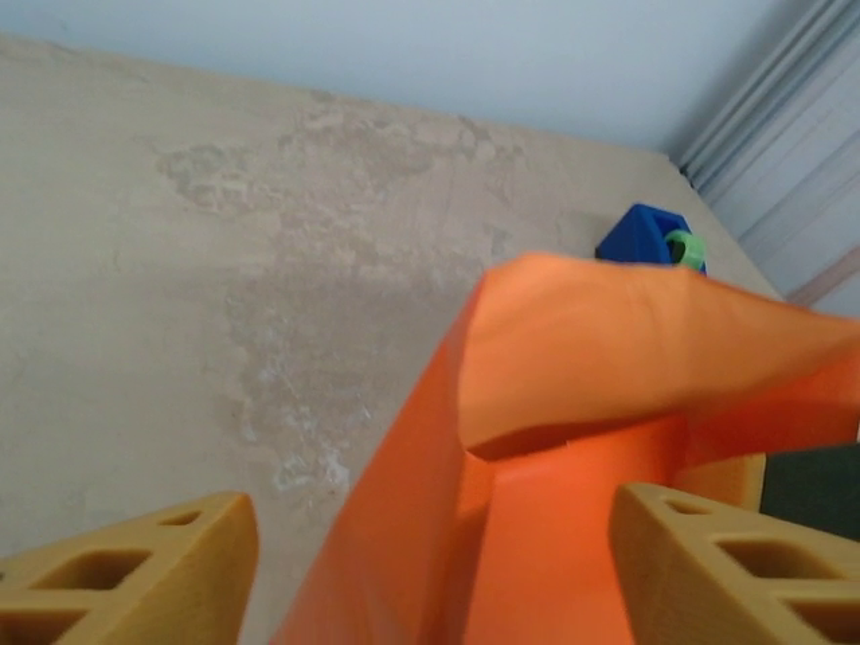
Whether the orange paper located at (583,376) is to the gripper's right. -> Yes
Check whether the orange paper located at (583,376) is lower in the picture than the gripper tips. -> No
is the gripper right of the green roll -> No
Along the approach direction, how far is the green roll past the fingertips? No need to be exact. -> Roughly 36 cm
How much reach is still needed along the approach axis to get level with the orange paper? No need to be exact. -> Roughly 6 cm
